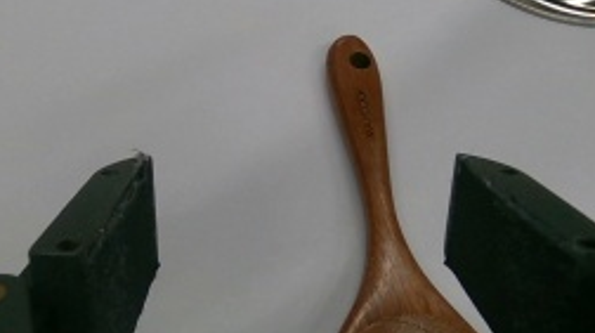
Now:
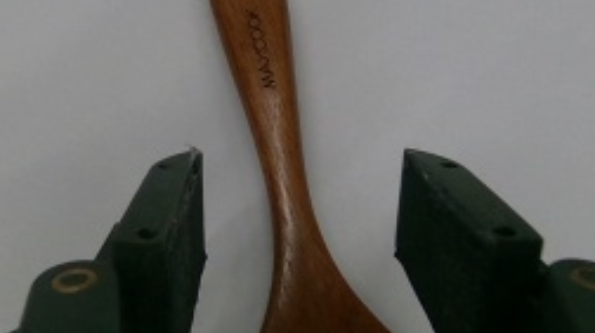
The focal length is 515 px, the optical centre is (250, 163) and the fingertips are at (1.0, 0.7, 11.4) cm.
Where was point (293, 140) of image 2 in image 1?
[385, 174]
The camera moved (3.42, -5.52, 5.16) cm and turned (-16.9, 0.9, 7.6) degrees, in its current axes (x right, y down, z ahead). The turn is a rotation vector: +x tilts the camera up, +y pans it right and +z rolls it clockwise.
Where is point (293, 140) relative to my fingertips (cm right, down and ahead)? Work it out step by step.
Match in image 1: (385, 174)
Lens distortion: small
Corrected for the turn = (385, 174) rotated by (16.9, -0.9, -7.6) degrees = (372, 1)
Shift in y = 1 - 140 = -139 px
Pixels from centre = 1 - 163 = -162 px
Depth = (focal length * move down - pixels from centre * move ahead) / shift = (515 * (-5.52) - (-162) * 5.16) / (-139) = (-2842.8 - (-835.92)) / (-139) = -2006.88 / (-139) = 14.4 cm
Right of the camera = (x - centre x) * depth / focal length = (293 - 250) * 14.4 / 515 = 1.2 cm
Down from the camera = (y - centre y) * depth / focal length = (140 - 163) * 14.4 / 515 = -0.6 cm
Offset = (right, down, depth) - fingertips = (1.2, -0.6, 14.4) - (1.0, 0.7, 11.4) = (0.2, -1.3, 3.0) cm
Between the fingers? no
